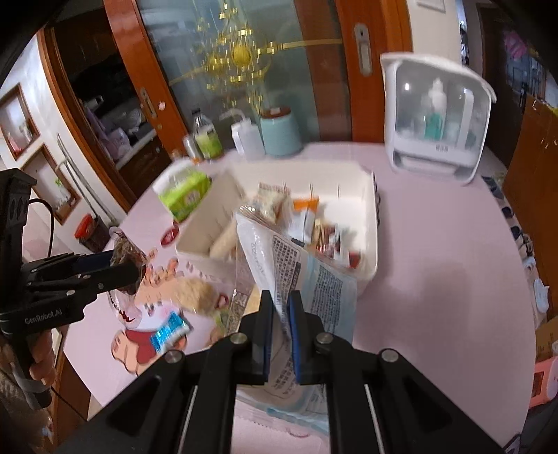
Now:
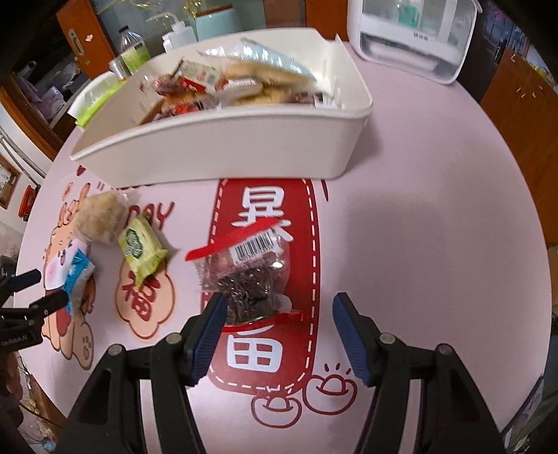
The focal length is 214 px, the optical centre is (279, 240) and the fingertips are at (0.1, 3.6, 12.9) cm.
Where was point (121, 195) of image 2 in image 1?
[213, 284]
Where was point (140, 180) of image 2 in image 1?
[229, 279]
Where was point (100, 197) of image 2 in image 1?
[197, 283]
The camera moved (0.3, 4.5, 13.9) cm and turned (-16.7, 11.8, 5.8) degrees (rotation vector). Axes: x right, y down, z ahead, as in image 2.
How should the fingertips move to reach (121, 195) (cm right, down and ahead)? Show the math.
In image 1: (213, 284)
Lens distortion: too large to triangulate
Estimated depth ≈ 19.6 cm
Right of the camera ≈ -18.5 cm
Down from the camera ≈ -5.3 cm
Offset = (right, down, depth) − fingertips = (-18.5, -5.3, 19.6) − (0.1, 3.6, 12.9) = (-18.6, -8.9, 6.7) cm
If I closed now, would that point be between the fingertips? no
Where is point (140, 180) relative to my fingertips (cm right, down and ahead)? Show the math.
In image 1: (229, 279)
Lens distortion: too large to triangulate
Estimated depth ≈ 20.0 cm
Right of the camera ≈ -16.0 cm
Down from the camera ≈ -6.9 cm
Offset = (right, down, depth) − fingertips = (-16.0, -6.9, 20.0) − (0.1, 3.6, 12.9) = (-16.1, -10.5, 7.1) cm
If I closed now, would that point be between the fingertips? no
